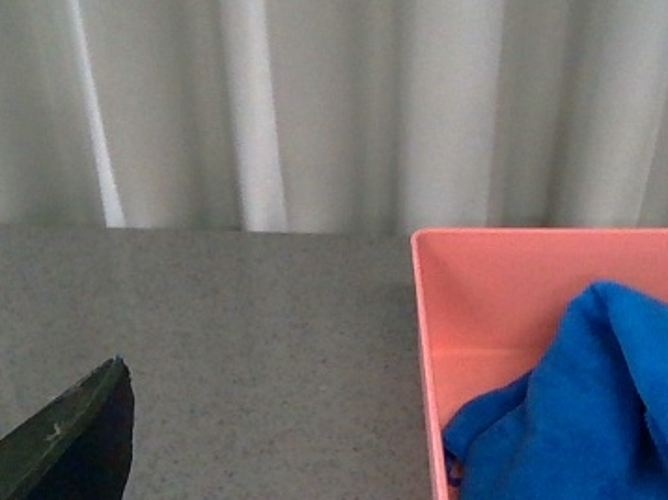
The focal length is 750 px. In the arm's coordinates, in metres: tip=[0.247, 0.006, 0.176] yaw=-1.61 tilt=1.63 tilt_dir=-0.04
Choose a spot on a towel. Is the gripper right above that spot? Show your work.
Towel: pixel (629, 469)
Where the gripper would land: below the image
Gap right in the image: about 0.131 m
Gap up in the image: about 0.224 m
Image right, in the arm's axes = (cos(yaw), sin(yaw)) = (cos(-1.61), sin(-1.61)) = (-0.039, -0.999)
Image up, in the arm's axes = (-sin(yaw), cos(yaw)) = (0.999, -0.039)
Move = gap right * image right + gap up * image up = 0.131 * (-0.039, -0.999) + 0.224 * (0.999, -0.039) = (0.219, -0.140) m
Goal = tip + move = (0.247, 0.006) + (0.219, -0.140) = (0.466, -0.134) m
Distance to move = sqrt(0.219^2 + (-0.140)^2) = 0.260 m
Lined up (within 0.02 m)? 0.260 >= 0.02, so no
